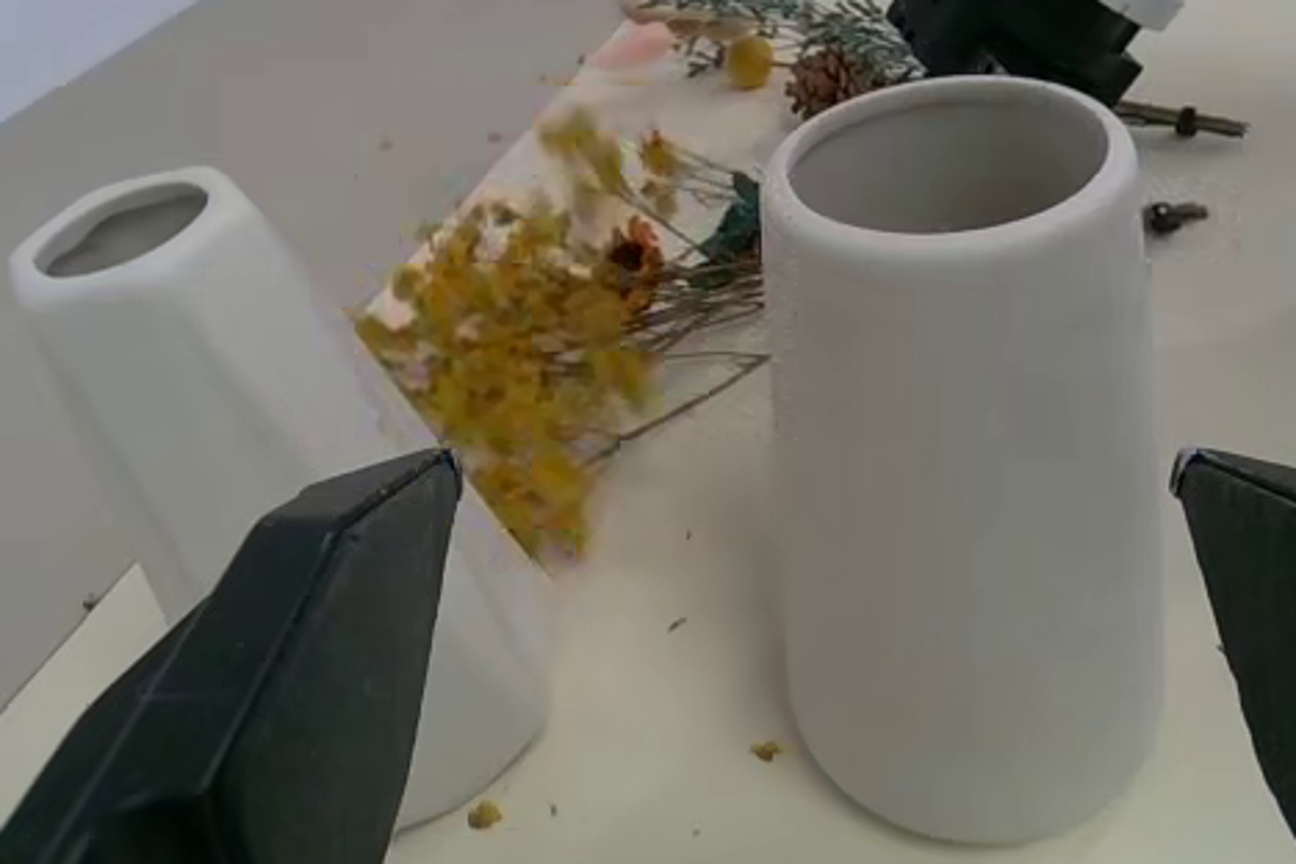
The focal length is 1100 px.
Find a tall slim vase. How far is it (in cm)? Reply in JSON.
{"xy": [951, 438], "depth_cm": 16.0}
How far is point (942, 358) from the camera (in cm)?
15.3
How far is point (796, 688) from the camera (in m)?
0.223
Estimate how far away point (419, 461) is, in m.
0.095
